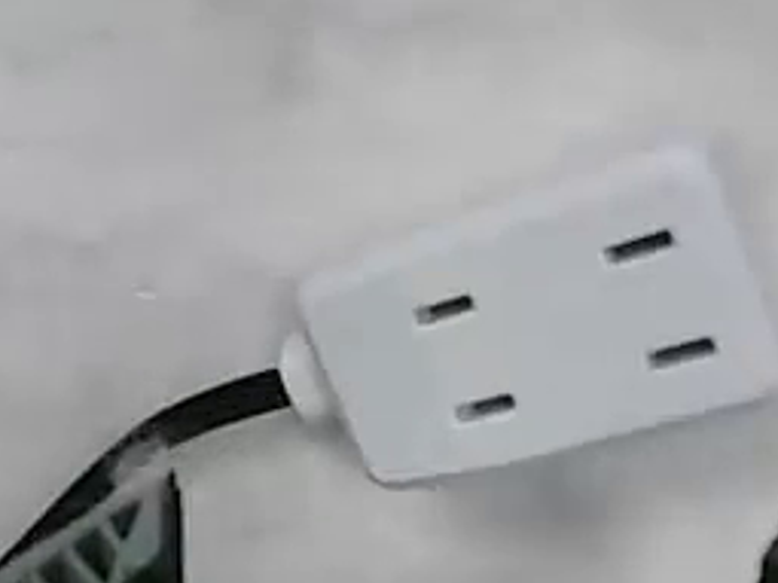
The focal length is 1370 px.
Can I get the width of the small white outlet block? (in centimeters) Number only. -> 2.6
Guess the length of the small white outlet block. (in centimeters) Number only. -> 4.7
